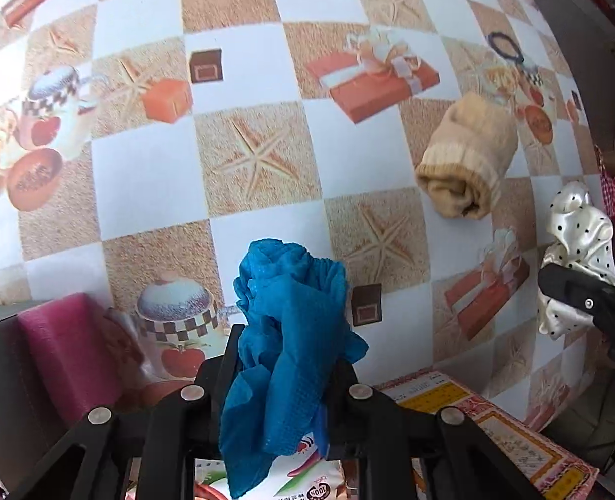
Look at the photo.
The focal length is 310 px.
i need the depth for the pink foam block
(in mm)
109 mm
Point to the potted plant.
I can't tell, because I don't see any potted plant.
Point to a rolled beige knitted sock, then give the depth in mm.
(x=467, y=165), 141 mm
Does this frame include the checkered vinyl-covered desk?
Yep
